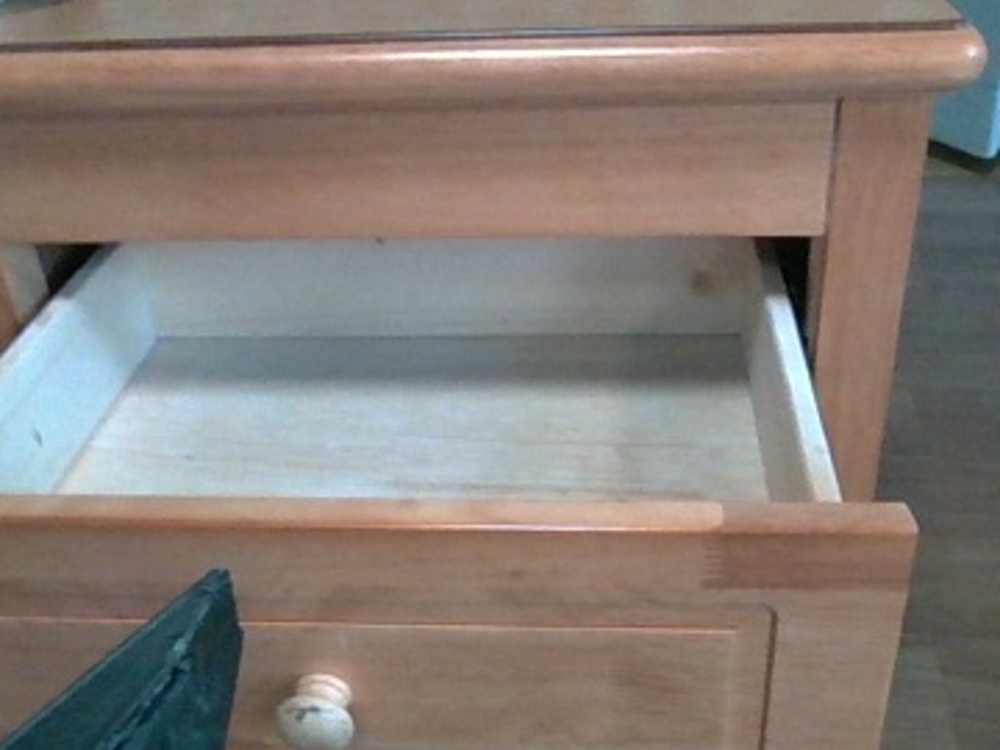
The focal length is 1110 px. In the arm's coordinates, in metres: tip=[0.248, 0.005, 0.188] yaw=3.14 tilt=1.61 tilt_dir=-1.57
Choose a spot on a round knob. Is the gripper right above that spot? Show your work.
Round knob: pixel (318, 726)
Spot straight below the gripper: below the picture
Offset right in the picture ~ -0.091 m
Offset up in the picture ~ 0.172 m
Picture right, in the arm's axes = (cos(yaw), sin(yaw)) = (cos(3.14), sin(3.14)) = (-1.000, 0.002)
Picture up, in the arm's axes = (-sin(yaw), cos(yaw)) = (-0.002, -1.000)
Move = offset right * picture right + offset up * picture up = -0.091 * (-1.000, 0.002) + 0.172 * (-0.002, -1.000) = (0.091, -0.172) m
Goal = tip + move = (0.248, 0.005) + (0.091, -0.172) = (0.339, -0.167) m
Length of the move = sqrt(0.091**2 + (-0.172)**2) = 0.195 m
Lined up (within 0.02 m)? 0.195 >= 0.02, so no
